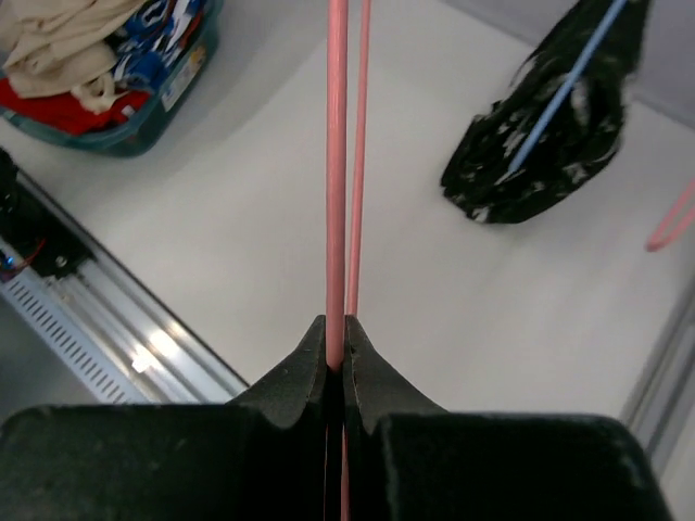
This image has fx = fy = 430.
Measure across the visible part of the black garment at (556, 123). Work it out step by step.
True size ~ 27.7 cm
Edges: (473, 219), (645, 22)
Size in pixels = sqrt((645 - 473)**2 + (219 - 22)**2) = 262 px
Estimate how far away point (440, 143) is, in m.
0.648
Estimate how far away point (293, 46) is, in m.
0.734
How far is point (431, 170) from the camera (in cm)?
62.9
